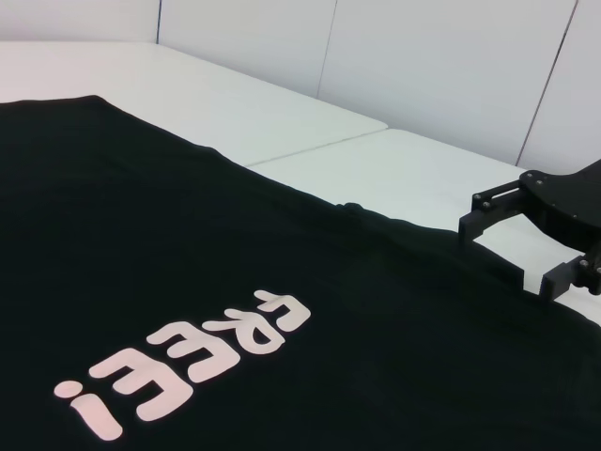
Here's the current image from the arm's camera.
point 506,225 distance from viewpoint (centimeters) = 61.9
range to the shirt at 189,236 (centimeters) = 45.9
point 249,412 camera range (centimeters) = 29.7
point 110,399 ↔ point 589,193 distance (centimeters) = 34.7
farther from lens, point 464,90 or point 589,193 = point 464,90
